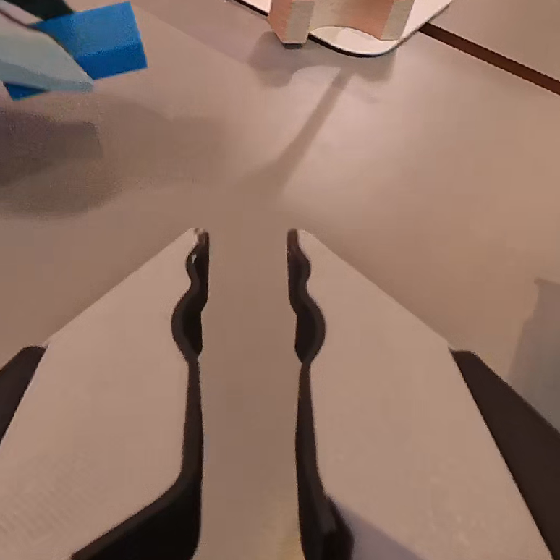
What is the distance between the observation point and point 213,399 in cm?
21.4

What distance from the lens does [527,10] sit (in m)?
0.50

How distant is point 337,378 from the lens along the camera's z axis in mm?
89

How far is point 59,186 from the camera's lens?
0.27 meters

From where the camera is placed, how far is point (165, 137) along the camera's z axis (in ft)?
1.00

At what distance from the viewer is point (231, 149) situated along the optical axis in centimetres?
31.0

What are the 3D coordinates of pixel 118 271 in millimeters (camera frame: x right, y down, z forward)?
(-69, -3, 242)

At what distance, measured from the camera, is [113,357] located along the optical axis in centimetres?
9.1

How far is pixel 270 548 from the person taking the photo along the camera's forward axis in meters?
0.18

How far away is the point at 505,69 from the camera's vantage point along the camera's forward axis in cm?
42.8
